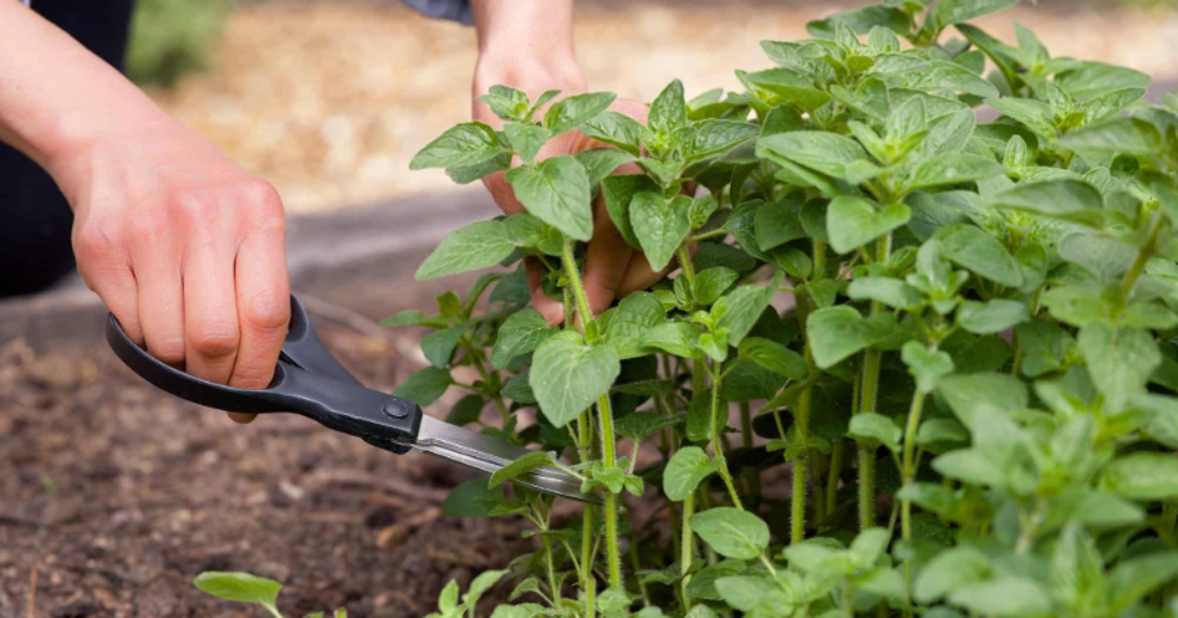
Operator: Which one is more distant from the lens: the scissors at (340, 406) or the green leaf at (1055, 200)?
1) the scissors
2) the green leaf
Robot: 1)
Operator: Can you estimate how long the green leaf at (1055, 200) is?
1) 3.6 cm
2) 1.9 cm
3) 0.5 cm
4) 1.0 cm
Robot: 1)
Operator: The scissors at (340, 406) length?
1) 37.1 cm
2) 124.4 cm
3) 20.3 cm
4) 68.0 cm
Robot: 3)
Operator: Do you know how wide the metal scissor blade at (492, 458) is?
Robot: 1.3 cm
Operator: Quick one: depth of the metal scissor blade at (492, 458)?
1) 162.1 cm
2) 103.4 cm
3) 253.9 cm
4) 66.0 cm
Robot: 4)
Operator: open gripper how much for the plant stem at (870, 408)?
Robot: 0.5 cm
